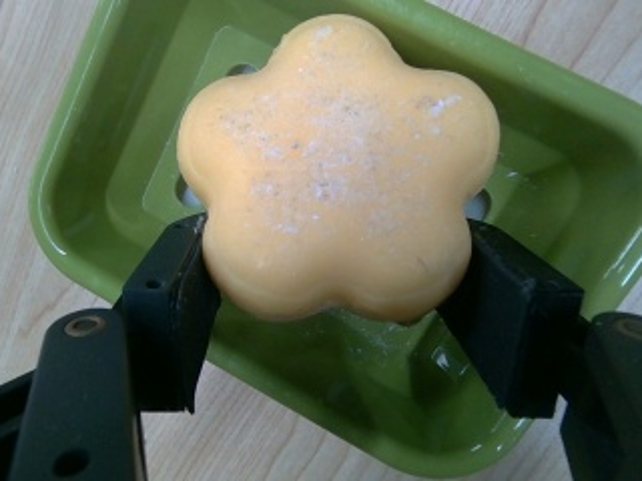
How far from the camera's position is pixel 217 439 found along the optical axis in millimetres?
143

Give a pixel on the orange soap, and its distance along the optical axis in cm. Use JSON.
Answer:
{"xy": [340, 167], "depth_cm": 7.2}

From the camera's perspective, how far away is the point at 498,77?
8.4 cm

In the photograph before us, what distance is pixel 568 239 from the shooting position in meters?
0.106

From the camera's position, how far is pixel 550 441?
0.442 feet

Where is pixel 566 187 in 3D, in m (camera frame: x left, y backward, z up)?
(-0.059, -0.110, 0.013)

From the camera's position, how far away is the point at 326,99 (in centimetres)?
7.1

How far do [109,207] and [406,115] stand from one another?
0.076 metres

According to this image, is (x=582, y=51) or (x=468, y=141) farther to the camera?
(x=582, y=51)

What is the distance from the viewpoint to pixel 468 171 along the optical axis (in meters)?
0.073

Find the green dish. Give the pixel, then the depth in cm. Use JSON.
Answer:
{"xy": [600, 171], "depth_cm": 9.7}

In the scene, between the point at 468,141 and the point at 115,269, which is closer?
the point at 468,141

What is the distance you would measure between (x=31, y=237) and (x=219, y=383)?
8.1 centimetres

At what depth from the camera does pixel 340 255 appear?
7.3 cm

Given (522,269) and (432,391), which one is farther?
(432,391)

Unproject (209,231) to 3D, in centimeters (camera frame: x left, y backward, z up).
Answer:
(2.0, -7.6, 0.2)

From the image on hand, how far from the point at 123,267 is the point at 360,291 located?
58 mm

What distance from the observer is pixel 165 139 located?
11.1 centimetres

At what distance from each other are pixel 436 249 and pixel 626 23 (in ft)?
0.302
